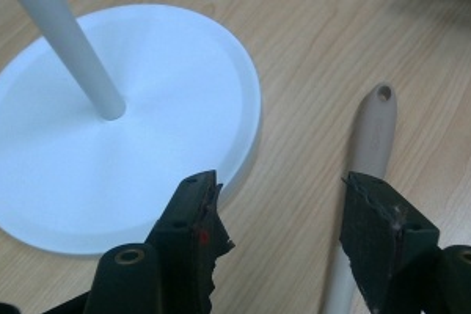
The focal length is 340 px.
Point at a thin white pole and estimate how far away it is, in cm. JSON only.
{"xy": [96, 77], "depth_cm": 21.1}
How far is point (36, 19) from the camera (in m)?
0.170
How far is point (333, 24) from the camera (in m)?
0.275
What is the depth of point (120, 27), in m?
0.277
